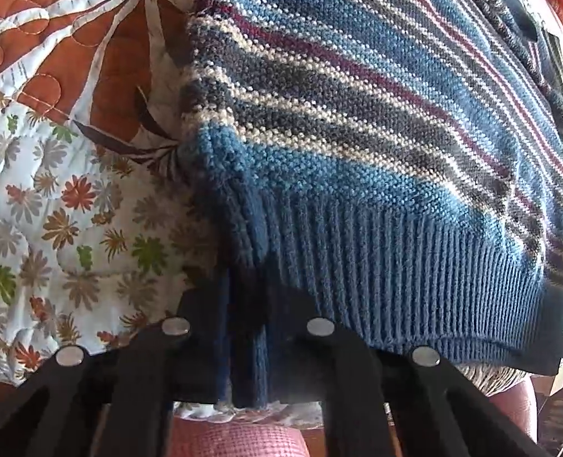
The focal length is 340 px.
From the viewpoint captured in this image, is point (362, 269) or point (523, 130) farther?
point (523, 130)

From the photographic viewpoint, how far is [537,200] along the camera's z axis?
0.30m

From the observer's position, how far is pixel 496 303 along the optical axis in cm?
23.7

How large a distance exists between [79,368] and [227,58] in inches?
4.91

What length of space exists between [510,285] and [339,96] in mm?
234

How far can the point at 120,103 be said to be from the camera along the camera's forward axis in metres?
0.12

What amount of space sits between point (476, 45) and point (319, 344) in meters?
0.33

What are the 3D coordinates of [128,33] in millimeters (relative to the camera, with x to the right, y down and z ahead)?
(-69, -88, 125)

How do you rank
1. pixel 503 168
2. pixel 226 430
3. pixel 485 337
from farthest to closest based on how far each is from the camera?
pixel 503 168 → pixel 485 337 → pixel 226 430

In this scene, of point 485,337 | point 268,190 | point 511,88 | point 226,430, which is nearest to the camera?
point 268,190

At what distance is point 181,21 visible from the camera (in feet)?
0.45

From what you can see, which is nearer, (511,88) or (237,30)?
(237,30)

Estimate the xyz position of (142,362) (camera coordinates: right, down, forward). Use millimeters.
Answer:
(-30, 31, 67)

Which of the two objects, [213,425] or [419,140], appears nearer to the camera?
[213,425]

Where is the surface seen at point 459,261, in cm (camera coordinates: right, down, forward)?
(12.1, 2.6, 21.1)

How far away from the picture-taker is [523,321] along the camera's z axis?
262 millimetres

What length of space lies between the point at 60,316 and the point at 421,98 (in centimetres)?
22.8

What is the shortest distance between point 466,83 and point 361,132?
14.7cm

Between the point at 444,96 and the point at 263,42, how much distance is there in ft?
0.47

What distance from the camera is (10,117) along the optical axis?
99mm

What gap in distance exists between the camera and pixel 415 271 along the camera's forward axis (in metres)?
0.19

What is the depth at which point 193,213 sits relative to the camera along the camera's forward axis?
13.3 cm

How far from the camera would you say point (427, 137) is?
0.20m
